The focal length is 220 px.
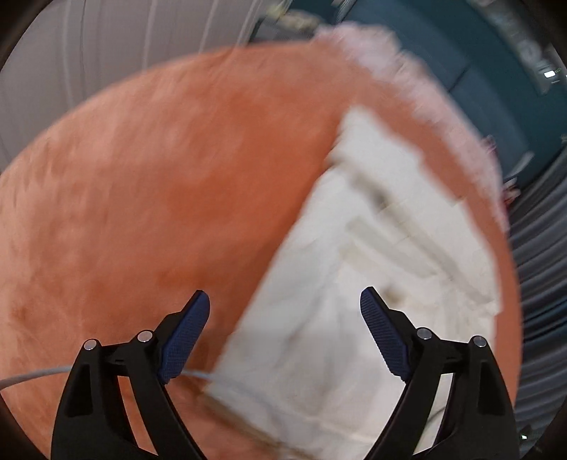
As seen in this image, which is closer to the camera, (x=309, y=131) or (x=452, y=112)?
(x=309, y=131)

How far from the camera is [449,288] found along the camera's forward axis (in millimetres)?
236

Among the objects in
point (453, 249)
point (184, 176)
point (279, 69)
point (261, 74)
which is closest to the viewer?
point (184, 176)

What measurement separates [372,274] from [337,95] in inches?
17.13

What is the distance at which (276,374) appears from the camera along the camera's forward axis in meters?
0.109

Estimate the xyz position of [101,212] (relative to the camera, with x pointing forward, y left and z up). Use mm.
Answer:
(130, 148, 14)

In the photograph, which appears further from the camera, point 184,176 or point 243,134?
point 243,134

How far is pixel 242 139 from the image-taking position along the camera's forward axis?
0.228 metres

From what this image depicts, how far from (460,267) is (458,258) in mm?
18

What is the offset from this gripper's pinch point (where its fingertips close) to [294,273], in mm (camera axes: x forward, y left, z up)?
(22, -8, 4)

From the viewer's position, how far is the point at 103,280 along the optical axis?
11.2cm

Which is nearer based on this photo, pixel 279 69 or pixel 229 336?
pixel 229 336

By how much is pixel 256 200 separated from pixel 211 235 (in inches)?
2.18

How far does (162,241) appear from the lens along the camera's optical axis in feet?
0.480

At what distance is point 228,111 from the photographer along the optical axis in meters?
0.243

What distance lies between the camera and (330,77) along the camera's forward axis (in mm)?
488

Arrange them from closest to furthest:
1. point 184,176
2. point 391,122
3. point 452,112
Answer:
1. point 184,176
2. point 391,122
3. point 452,112

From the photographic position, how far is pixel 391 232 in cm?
22.5

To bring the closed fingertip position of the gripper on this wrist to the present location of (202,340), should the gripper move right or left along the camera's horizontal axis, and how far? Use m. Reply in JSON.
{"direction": "left", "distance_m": 0.056}

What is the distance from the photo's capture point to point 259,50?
0.399 m

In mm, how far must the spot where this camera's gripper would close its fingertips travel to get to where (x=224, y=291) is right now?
49

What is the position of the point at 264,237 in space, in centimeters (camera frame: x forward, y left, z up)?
(18.6, 1.6, -0.7)

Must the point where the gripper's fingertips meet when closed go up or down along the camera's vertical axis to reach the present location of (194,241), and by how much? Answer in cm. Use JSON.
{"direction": "up", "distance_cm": 2.6}

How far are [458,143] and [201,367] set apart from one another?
1.423 meters

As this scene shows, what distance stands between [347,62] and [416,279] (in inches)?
38.23

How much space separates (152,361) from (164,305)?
0.080 meters

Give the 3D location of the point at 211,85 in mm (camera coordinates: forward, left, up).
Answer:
(255, 106, 212)
